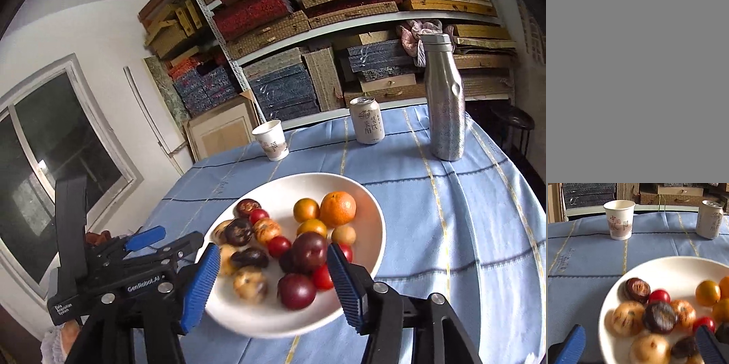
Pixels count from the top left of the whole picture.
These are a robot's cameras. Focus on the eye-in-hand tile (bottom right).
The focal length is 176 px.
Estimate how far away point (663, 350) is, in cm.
16.9
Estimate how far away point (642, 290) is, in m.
0.244
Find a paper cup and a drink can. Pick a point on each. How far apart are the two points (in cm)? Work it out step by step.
Paper cup: at (619, 218), depth ≈ 37.1 cm
Drink can: at (709, 218), depth ≈ 38.4 cm
Offset in the image plane ≈ 21.5 cm
Depth offset = 38.4 - 37.1 = 1.3 cm
Distance = √(offset in the image plane² + depth offset²) = √(21.5² + 1.3²) = 21.5 cm
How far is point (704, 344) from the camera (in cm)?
9.9
